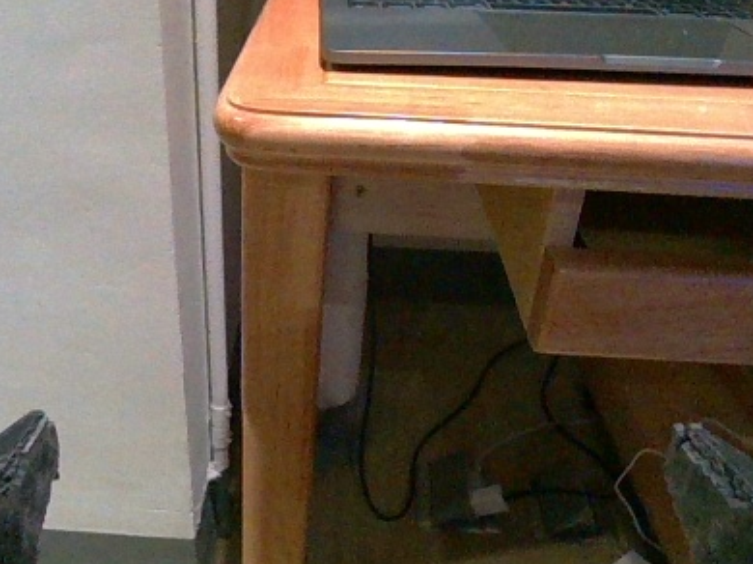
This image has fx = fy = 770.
- Which way to the slightly drawer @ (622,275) from the tool tip, left or right?
- Right.
- How far forward along the gripper's axis does the slightly drawer sit relative to the gripper's fingertips? Report lengths in inches.
- ~8.3 inches.
